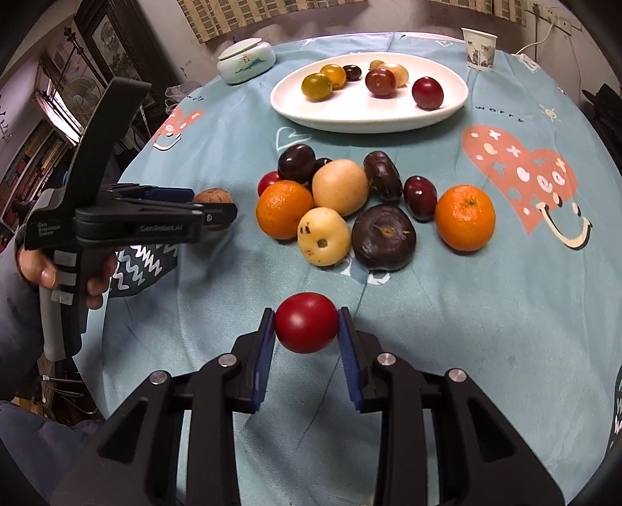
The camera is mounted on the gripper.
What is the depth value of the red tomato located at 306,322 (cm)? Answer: 10.6
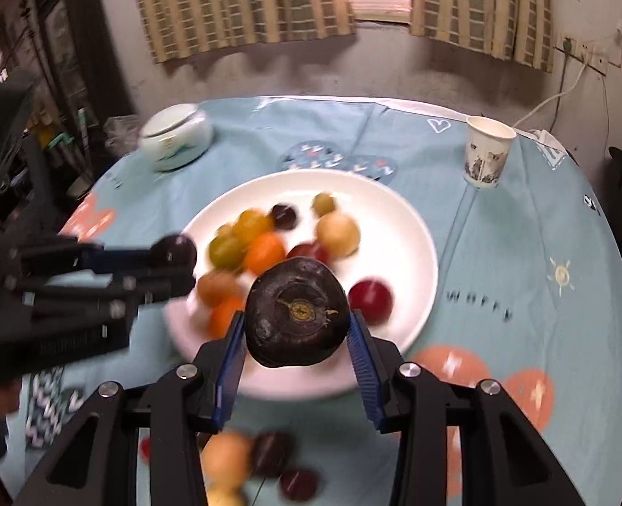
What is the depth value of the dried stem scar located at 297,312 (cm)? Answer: 10.8
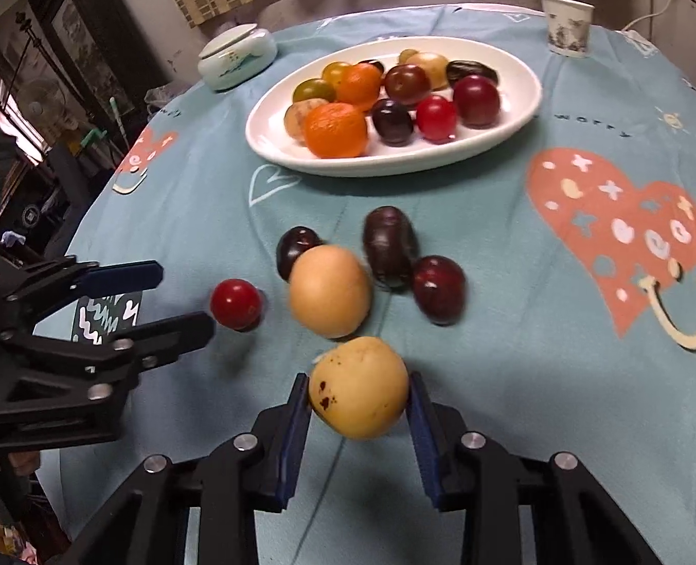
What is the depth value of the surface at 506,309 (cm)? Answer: 14.4
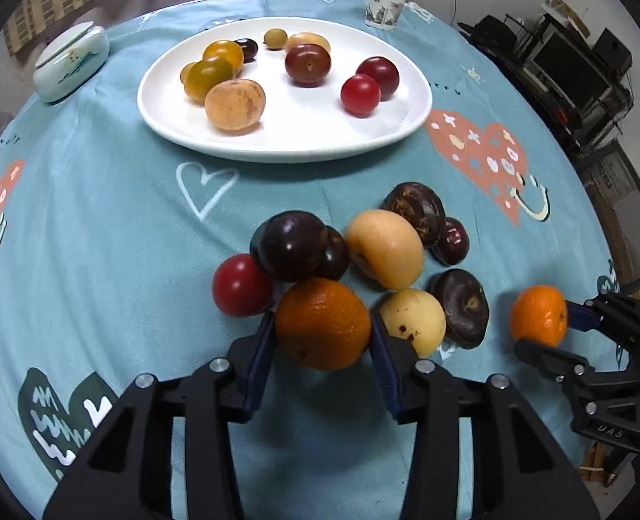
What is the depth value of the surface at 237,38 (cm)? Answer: 19.9
